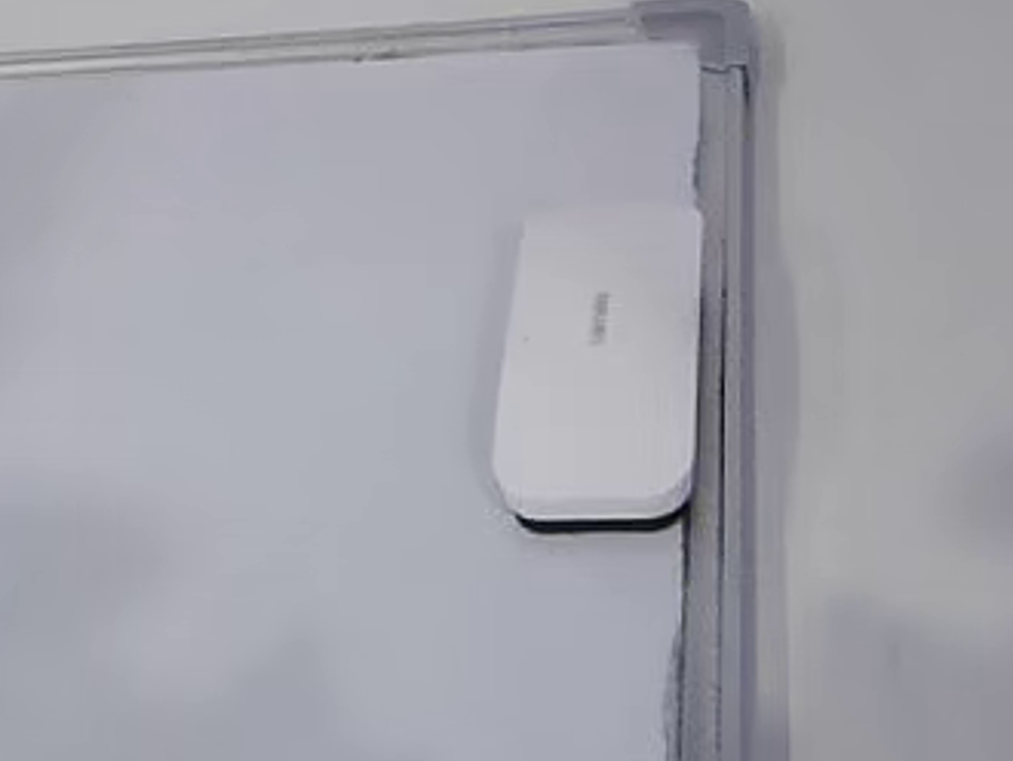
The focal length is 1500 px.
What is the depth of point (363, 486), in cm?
49.2
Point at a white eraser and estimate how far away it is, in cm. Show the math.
Position in the image: (600, 372)
Edges: (504, 361), (694, 368)
Span in the image = √((694 − 504)² + (368 − 361)²) = 190 px
True span ≈ 6.0 cm
Depth = focal length × true span / span in the image = 1500 × 6.0 / 190 = 47.4 cm
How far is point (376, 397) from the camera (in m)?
0.515
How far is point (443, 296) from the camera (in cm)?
54.1
